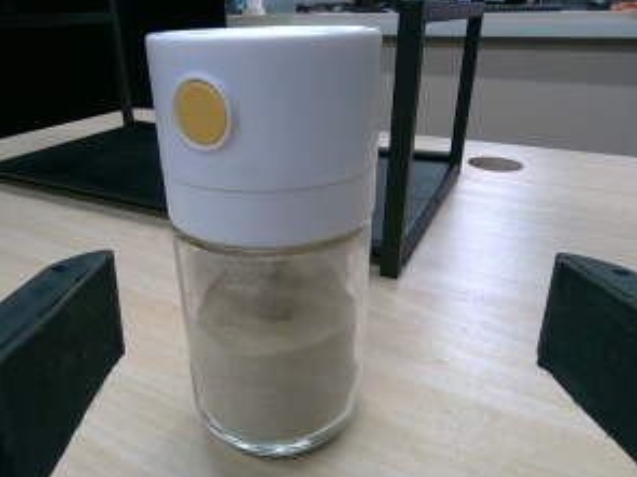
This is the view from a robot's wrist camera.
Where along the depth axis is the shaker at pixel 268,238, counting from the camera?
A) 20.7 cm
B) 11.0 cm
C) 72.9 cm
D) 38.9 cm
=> B)
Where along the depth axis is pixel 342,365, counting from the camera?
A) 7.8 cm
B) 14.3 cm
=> B)
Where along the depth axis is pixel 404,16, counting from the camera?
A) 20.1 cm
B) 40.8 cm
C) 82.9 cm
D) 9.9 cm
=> A)
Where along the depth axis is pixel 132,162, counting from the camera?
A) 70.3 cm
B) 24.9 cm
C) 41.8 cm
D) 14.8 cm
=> C)
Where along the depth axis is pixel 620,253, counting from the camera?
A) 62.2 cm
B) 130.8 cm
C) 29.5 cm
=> C)
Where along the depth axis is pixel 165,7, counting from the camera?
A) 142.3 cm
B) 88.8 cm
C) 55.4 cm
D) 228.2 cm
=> A)
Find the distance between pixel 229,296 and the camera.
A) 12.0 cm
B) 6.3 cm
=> A)
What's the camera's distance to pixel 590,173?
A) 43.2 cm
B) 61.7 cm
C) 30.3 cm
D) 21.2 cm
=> A)
